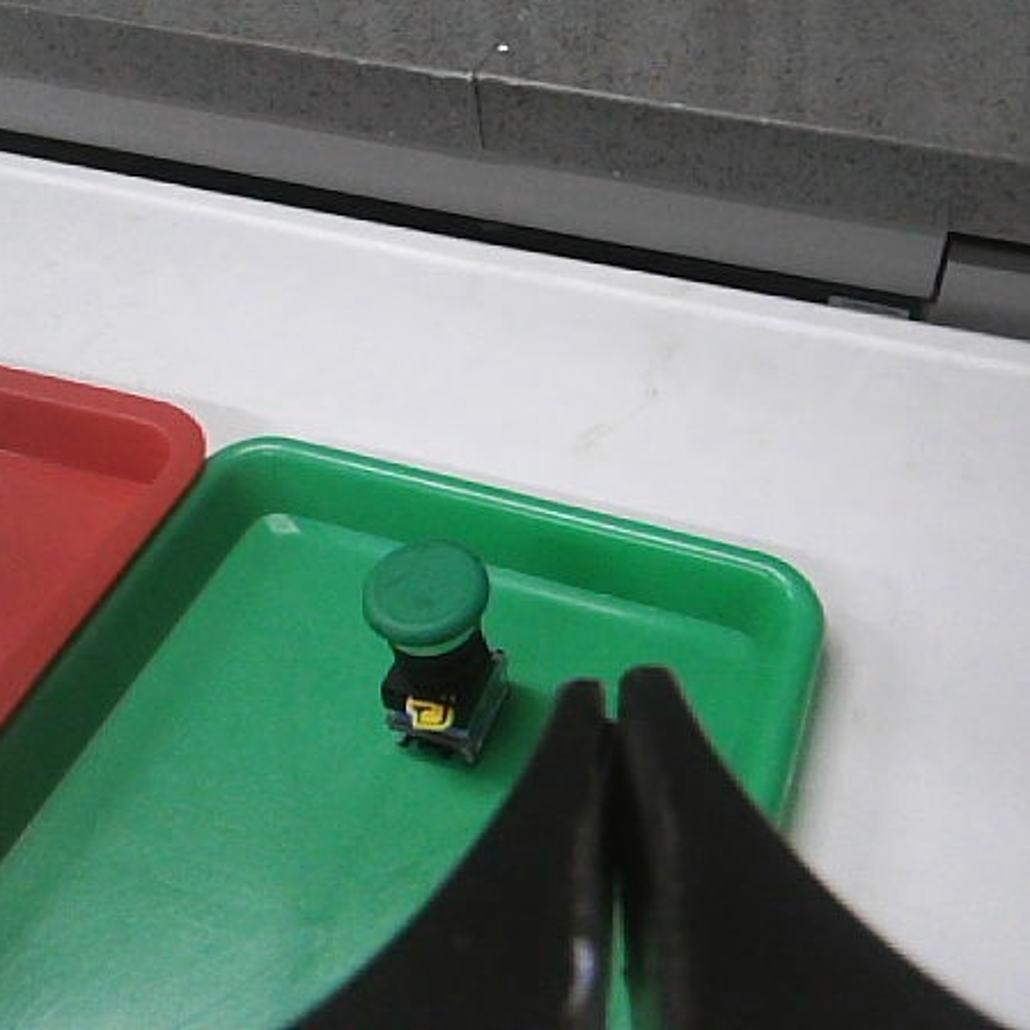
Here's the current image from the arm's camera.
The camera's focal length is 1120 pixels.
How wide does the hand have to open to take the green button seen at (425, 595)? 3.7 cm.
